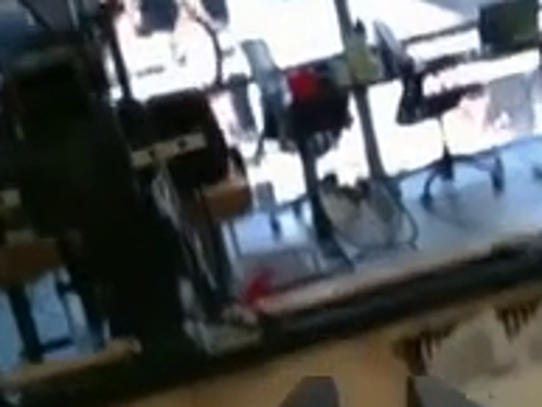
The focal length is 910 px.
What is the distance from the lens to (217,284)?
792 mm

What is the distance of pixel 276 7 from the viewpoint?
4606 mm

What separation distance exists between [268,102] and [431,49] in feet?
2.805

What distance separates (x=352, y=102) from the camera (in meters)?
4.555

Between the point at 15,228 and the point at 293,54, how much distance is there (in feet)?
13.516

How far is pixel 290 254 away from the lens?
415.6cm

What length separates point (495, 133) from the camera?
4.676 m

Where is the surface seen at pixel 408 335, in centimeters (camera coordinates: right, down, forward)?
(11.4, 10.9, 75.0)

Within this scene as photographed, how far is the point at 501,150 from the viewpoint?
4.678 metres

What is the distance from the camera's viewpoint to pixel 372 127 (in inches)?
182.31

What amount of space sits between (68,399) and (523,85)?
4.234m

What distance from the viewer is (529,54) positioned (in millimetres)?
4623

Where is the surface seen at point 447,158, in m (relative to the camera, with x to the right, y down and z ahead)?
(0.903, -0.224, 4.667)

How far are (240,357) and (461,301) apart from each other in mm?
200

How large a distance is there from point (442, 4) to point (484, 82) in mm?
445

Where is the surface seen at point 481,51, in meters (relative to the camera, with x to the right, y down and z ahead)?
(1.056, -0.753, 4.614)

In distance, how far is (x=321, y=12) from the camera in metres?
4.622
